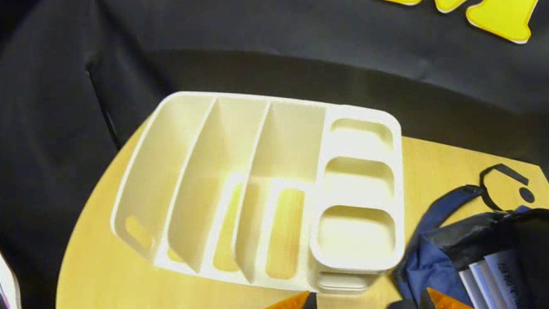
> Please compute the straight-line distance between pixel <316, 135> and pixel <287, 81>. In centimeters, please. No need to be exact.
Best guess: 21 centimeters.
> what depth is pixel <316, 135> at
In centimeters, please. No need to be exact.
The camera is 37 centimeters from pixel <316, 135>.
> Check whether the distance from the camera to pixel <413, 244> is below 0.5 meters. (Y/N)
Y
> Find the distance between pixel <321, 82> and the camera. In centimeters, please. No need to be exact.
I'd estimate 50 centimeters.
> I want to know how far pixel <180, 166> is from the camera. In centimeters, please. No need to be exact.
Roughly 43 centimeters.
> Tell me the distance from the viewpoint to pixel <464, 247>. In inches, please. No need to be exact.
About 11 inches.
